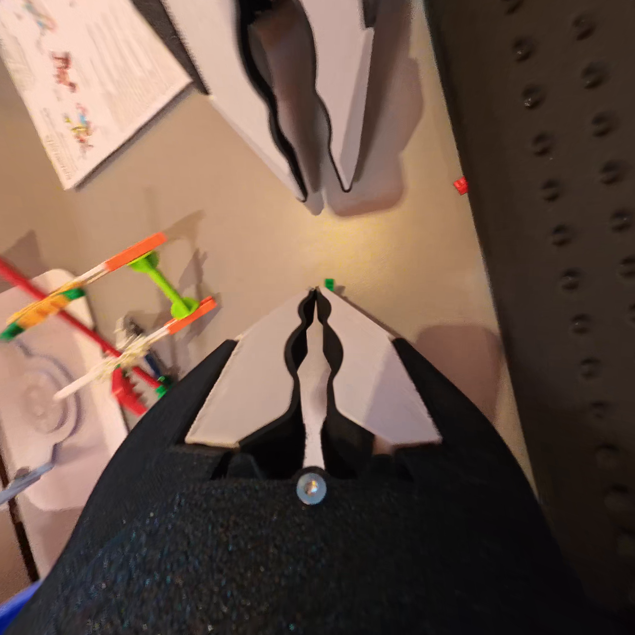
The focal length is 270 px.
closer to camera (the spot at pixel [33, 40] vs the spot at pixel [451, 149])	the spot at pixel [451, 149]
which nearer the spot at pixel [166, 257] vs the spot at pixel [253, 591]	the spot at pixel [253, 591]
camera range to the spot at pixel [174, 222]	20.7 cm
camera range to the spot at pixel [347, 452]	7.6 cm
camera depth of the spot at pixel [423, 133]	15.7 cm
